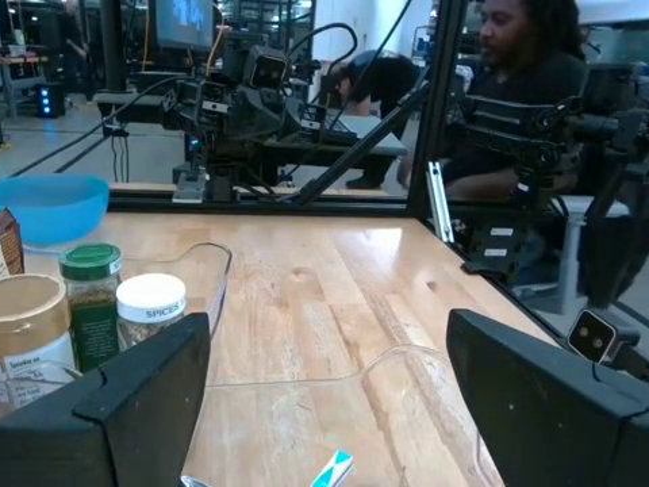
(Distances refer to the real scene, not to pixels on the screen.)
The distance of the point at 12,360 from the point at 626,305 is about 286.6 cm.
Comparing how far the point at 38,230 and the point at 12,360 are from the camera, the farther is the point at 38,230.
Weighing the point at 46,117 against the point at 138,60 for camera distance, the nearer is the point at 138,60.
The camera is separated from the point at 626,305 by 246.4 cm.
Between the point at 308,277 and the point at 288,234, the greater distance from the camera belongs to the point at 288,234.
The vector from the point at 138,60 to the point at 46,117 has a length of 478.9 cm.
